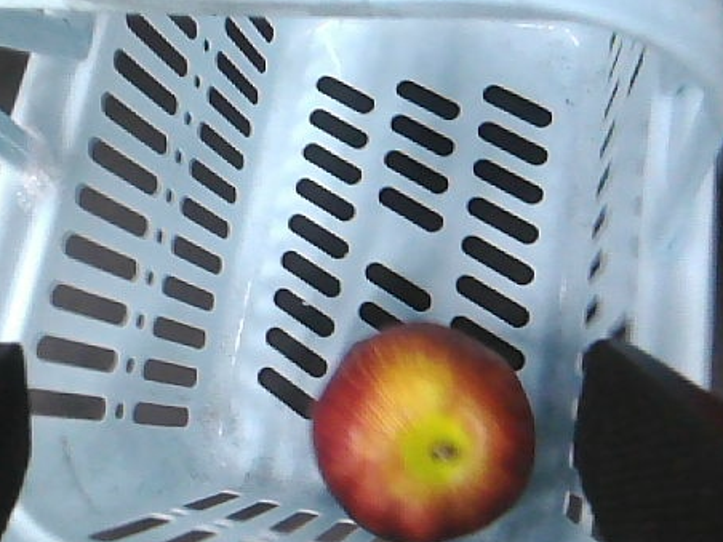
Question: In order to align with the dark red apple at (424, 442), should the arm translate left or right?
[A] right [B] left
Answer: [A] right

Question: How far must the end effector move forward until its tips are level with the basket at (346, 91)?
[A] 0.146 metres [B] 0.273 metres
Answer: [B] 0.273 metres

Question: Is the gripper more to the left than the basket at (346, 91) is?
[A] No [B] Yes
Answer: [B] Yes

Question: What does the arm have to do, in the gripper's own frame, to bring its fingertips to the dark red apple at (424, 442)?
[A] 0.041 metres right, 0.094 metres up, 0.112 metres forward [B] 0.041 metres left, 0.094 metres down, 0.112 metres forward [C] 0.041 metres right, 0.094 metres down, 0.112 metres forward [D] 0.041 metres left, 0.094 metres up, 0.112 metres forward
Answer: [C] 0.041 metres right, 0.094 metres down, 0.112 metres forward

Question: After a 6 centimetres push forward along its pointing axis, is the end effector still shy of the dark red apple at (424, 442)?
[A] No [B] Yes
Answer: [B] Yes

